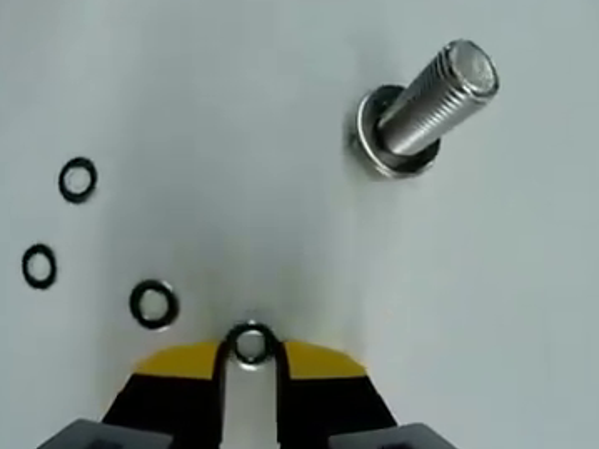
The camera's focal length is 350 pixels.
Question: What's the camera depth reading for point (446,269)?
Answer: 14.2 centimetres.

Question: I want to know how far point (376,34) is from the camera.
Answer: 14.9 centimetres.

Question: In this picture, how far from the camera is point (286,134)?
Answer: 13.7 centimetres.

